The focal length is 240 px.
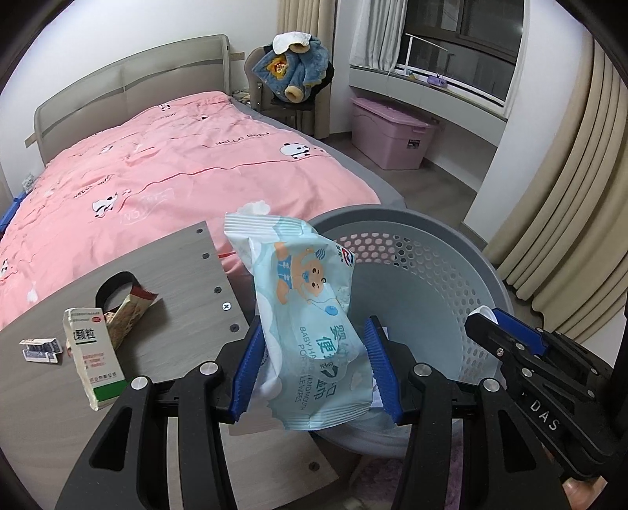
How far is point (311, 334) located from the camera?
9.8cm

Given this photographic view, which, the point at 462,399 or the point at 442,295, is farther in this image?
the point at 442,295

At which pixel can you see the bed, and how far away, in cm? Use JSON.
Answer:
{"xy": [188, 164], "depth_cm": 47.5}

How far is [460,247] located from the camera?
25.6cm

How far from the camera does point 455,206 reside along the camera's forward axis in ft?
4.93

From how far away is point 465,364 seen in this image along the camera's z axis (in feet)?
0.77

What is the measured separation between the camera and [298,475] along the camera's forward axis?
4.96 inches

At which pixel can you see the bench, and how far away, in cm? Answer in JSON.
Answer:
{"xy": [173, 266], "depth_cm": 23.7}

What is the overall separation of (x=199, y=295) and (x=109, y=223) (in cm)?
39.1

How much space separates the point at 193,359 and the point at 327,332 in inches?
5.60

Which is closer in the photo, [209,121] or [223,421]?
[223,421]

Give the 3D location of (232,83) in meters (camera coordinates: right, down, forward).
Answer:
(-0.736, -1.651, 1.601)

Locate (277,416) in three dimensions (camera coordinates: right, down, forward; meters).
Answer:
(-0.017, 0.068, 0.095)

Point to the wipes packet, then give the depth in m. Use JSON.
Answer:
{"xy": [302, 298], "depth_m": 0.104}

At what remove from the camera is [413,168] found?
179.9 centimetres

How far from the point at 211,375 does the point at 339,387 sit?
6.2 centimetres

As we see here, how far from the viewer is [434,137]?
1684mm

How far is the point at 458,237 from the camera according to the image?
25.4cm

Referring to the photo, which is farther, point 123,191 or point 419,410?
point 123,191

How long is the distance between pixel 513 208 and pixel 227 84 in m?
2.29
